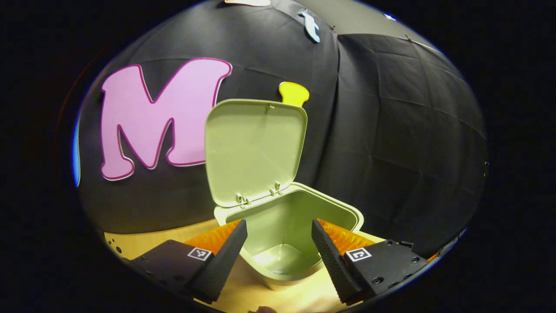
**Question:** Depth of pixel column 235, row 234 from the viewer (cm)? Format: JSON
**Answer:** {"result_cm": 10.7}

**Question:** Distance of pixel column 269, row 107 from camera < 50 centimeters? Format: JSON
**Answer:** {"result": true}

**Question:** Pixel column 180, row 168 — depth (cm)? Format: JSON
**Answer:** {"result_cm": 29.6}

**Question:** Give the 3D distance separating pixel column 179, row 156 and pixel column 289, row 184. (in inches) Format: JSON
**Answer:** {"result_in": 10.9}

